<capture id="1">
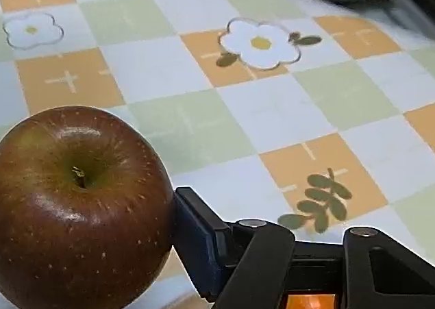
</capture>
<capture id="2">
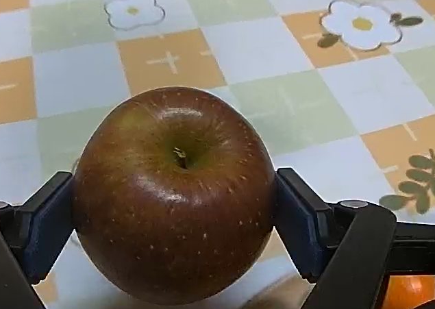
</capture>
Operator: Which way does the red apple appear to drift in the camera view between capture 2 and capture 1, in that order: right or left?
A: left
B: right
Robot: A
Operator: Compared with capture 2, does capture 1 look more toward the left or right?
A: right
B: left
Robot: A
